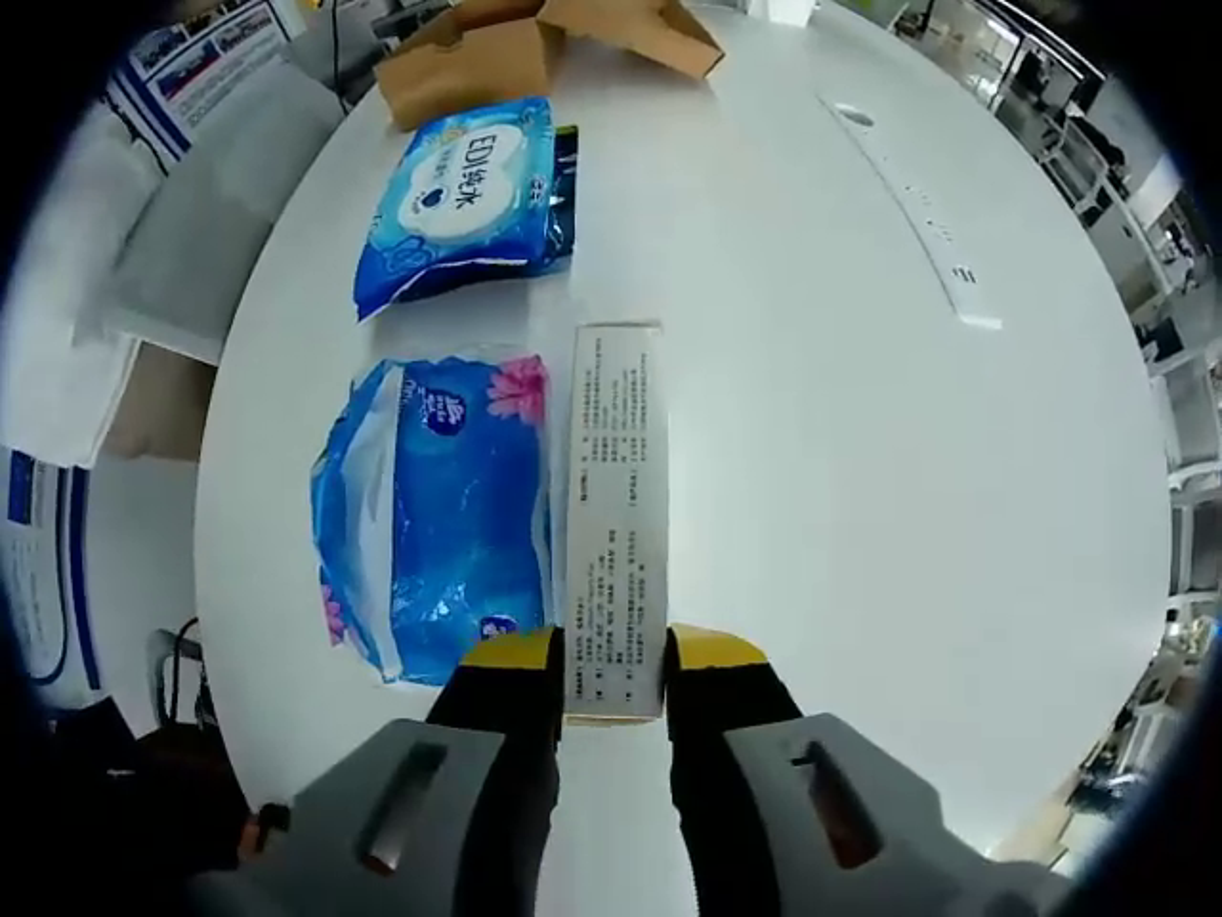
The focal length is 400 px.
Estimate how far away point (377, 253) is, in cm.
17.6
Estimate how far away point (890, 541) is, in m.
0.155
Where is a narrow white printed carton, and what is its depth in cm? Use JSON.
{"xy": [615, 499], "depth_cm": 10.3}
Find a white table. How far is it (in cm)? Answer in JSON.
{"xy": [821, 440], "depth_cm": 16.9}
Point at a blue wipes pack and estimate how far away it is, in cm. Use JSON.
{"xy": [464, 201], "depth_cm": 17.6}
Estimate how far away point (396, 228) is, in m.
0.179
